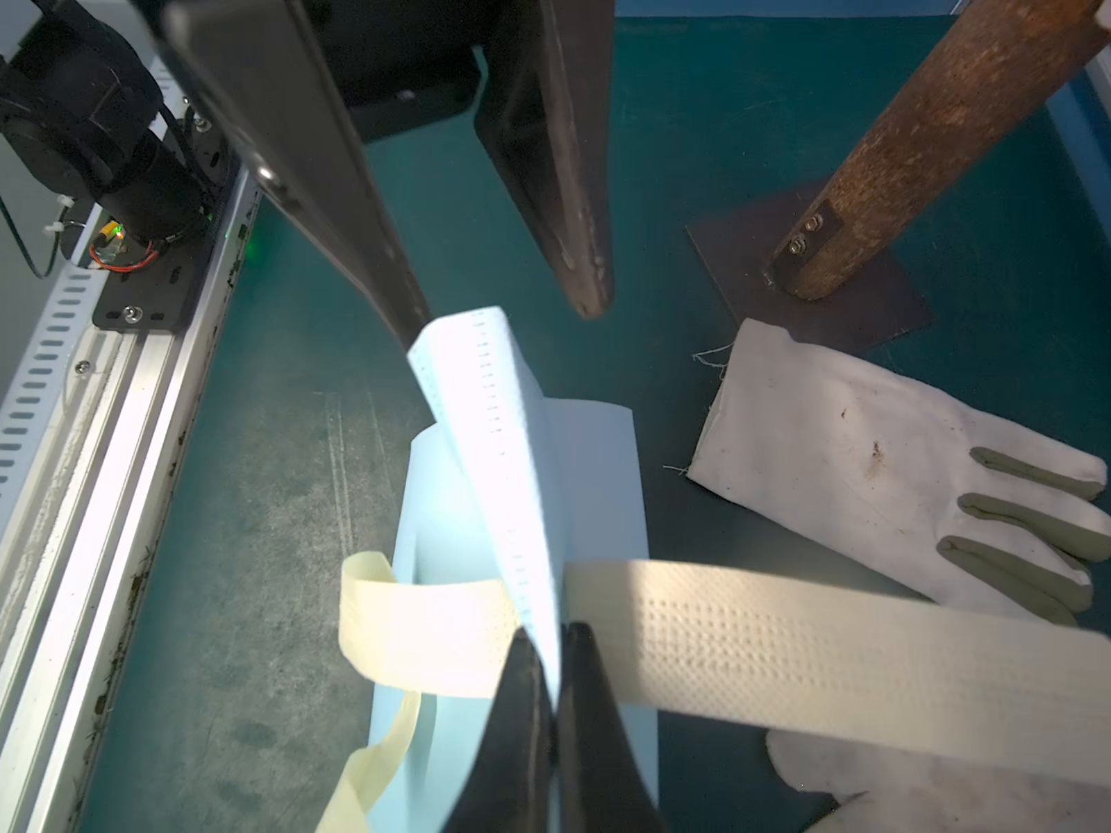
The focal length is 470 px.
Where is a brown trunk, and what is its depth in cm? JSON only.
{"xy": [1015, 47], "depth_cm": 19.3}
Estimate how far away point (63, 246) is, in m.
0.398
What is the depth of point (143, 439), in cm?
34.4
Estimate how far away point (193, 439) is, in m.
0.345
